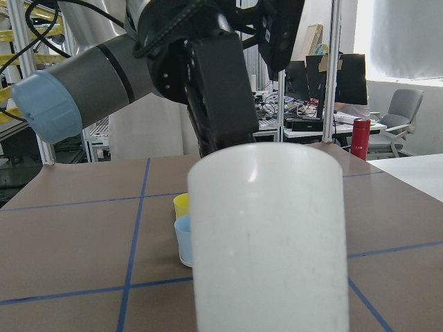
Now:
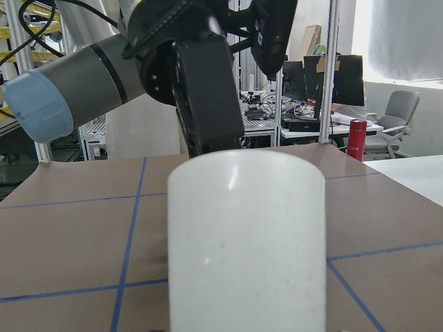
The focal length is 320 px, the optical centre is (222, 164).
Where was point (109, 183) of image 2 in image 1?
[112, 184]
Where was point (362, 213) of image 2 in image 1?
[367, 212]
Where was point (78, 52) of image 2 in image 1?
[86, 53]
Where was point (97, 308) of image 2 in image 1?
[103, 309]
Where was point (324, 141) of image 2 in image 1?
[327, 140]
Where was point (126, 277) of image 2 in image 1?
[131, 277]
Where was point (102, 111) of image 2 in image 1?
[109, 110]
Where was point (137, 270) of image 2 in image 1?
[142, 270]
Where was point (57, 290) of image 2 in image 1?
[63, 291]
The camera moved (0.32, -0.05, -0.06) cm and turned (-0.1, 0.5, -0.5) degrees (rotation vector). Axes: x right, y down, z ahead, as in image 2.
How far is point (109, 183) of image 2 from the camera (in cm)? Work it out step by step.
Match in image 1: (112, 184)
Lens distortion: small
Corrected for the turn = (112, 184) rotated by (0.1, -0.5, 0.5) degrees = (109, 183)
Shift in x = 109 - 109 = 0 px, too small to triangulate
Depth ≈ 106.4 cm
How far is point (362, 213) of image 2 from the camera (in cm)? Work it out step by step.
Match in image 1: (367, 212)
Lens distortion: small
Corrected for the turn = (367, 212) rotated by (0.1, -0.5, 0.5) degrees = (363, 212)
Shift in x = 363 - 362 = 1 px, too small to triangulate
Depth ≈ 81.6 cm
